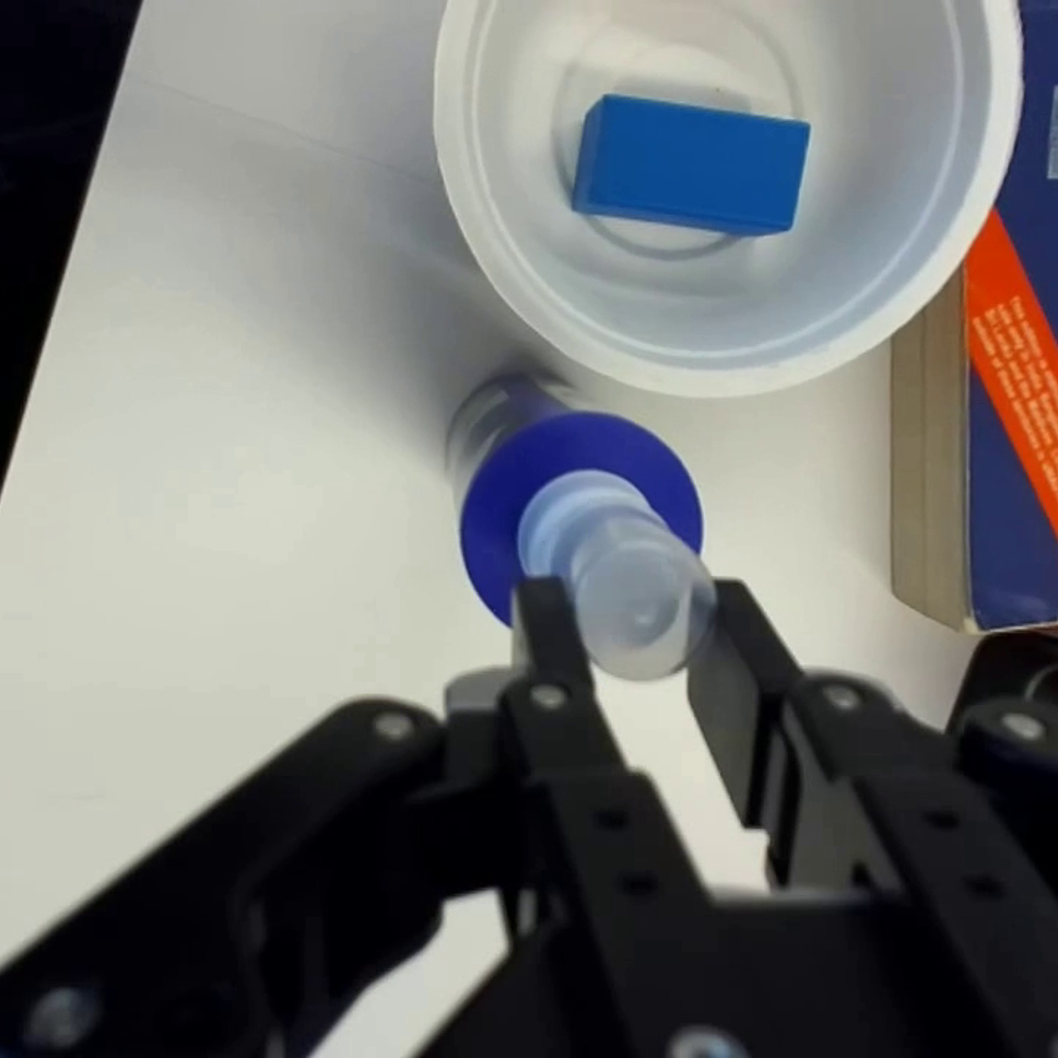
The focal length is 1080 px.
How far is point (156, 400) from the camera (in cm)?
35.2
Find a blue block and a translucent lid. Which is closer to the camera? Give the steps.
Blue block: pixel (694, 166), depth ≈ 30.9 cm
Translucent lid: pixel (595, 541), depth ≈ 18.1 cm
Compare the depths: 18.1 < 30.9
Closer: translucent lid
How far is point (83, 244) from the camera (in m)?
0.341
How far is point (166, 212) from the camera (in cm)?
33.9
